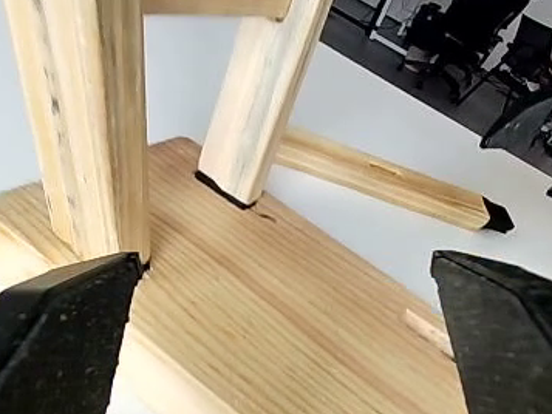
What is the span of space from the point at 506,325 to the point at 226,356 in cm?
12.8

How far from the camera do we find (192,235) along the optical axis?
228 millimetres

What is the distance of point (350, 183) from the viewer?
378mm

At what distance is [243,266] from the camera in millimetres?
226

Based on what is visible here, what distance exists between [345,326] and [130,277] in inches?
5.82

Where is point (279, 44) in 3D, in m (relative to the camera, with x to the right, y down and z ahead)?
(0.001, -0.076, 0.225)

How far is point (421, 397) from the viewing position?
0.662 feet

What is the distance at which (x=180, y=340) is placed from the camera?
17.6 cm

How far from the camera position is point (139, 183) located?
0.535 feet

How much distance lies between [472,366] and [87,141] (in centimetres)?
11.9

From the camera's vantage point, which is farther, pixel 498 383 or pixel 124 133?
pixel 124 133

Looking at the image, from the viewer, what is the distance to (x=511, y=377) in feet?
0.221

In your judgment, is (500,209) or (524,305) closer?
(524,305)

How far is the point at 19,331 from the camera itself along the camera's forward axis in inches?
2.42

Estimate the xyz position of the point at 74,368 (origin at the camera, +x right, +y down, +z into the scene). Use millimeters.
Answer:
(-31, 25, 71)

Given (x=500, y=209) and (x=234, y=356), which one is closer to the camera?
(x=234, y=356)

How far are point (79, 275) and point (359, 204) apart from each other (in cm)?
30.8

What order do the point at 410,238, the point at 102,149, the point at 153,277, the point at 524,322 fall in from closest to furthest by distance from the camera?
the point at 524,322 → the point at 102,149 → the point at 153,277 → the point at 410,238

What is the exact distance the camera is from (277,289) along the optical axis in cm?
22.2

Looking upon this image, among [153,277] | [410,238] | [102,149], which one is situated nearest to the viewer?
[102,149]

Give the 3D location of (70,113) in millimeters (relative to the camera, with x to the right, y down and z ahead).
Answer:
(-60, -27, 139)

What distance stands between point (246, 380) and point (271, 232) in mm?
100

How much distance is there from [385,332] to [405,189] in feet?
0.592
